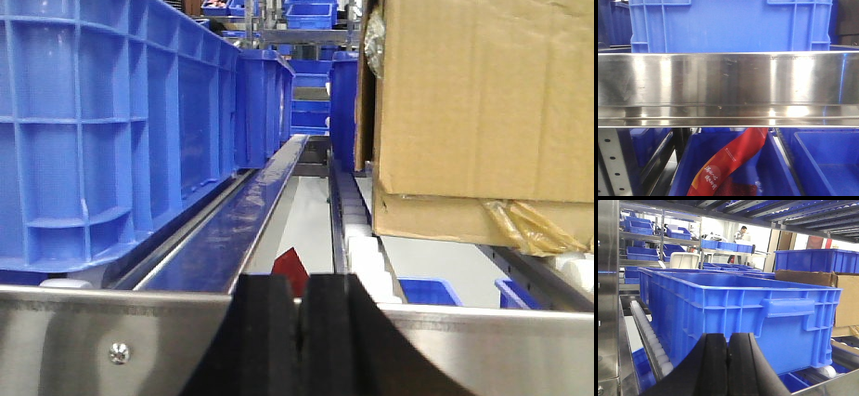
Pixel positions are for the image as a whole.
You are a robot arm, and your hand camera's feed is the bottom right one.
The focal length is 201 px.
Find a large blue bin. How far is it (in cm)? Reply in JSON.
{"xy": [732, 310], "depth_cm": 29.4}
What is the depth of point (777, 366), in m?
0.366
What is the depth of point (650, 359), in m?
0.456
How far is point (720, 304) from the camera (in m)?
0.284
